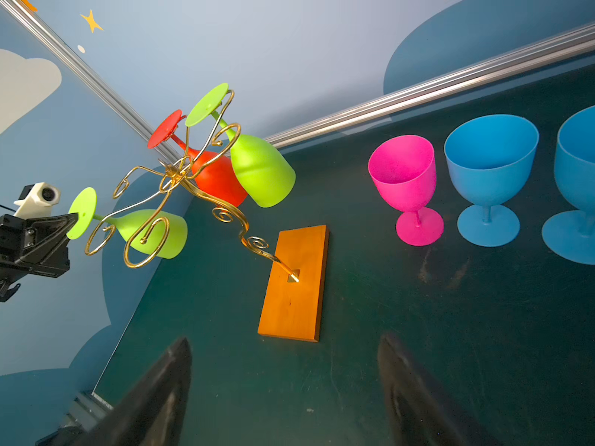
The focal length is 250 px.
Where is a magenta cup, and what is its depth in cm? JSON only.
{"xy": [402, 161], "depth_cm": 38.7}
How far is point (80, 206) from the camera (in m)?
0.386
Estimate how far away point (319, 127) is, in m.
0.669
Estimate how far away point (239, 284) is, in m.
0.598
